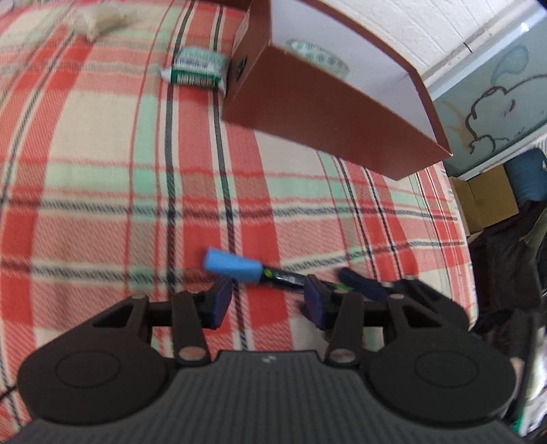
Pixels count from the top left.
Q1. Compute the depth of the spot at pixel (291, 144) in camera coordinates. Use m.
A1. 0.275m

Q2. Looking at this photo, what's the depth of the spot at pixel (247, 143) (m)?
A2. 0.248m

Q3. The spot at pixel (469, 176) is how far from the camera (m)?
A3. 1.179m

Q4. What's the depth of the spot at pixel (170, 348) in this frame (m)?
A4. 0.153m

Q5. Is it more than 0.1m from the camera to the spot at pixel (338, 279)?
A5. Yes

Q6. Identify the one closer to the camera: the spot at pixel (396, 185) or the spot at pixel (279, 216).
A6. The spot at pixel (279, 216)

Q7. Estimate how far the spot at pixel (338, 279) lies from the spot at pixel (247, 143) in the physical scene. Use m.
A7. 0.161m

